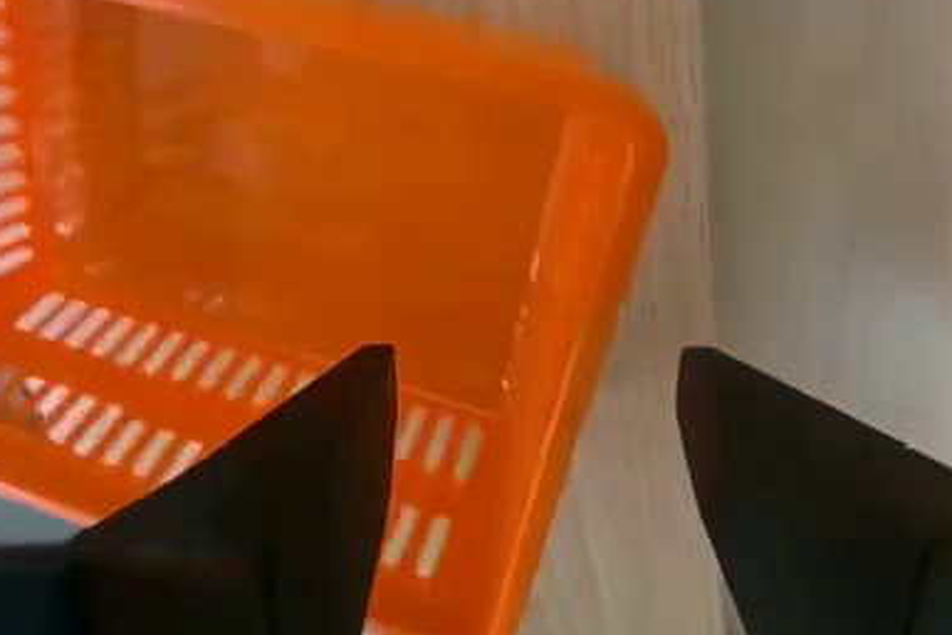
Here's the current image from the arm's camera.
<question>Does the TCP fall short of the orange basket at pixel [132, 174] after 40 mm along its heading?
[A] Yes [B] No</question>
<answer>[A]</answer>
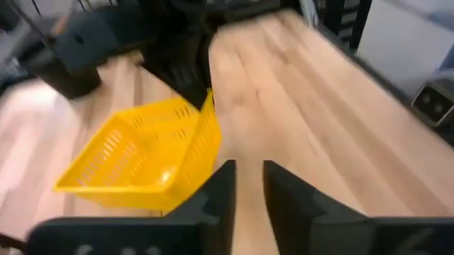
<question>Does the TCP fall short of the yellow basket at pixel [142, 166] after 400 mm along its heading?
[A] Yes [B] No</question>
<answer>[B]</answer>
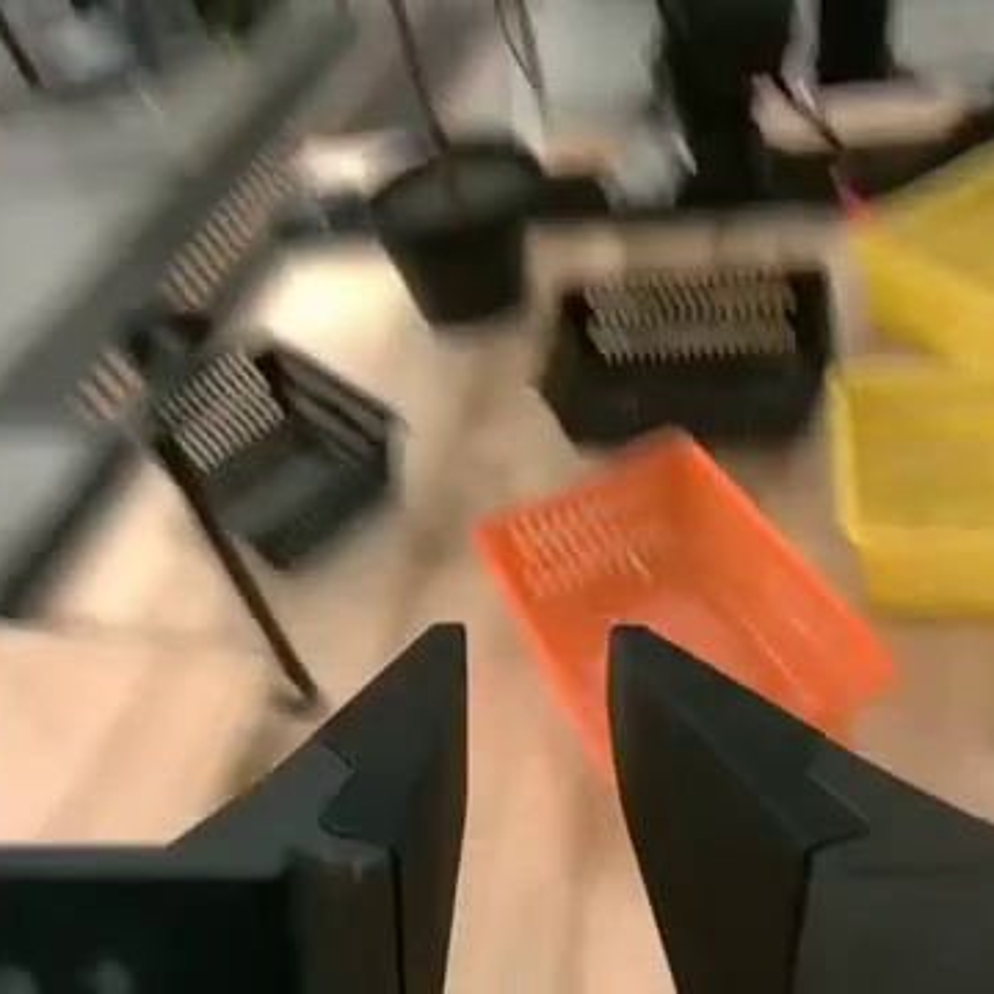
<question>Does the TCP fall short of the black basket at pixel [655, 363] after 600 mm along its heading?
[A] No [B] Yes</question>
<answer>[A]</answer>
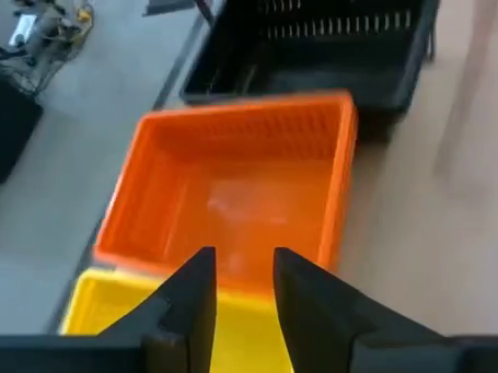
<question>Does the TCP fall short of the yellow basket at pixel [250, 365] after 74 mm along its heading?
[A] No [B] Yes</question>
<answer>[B]</answer>
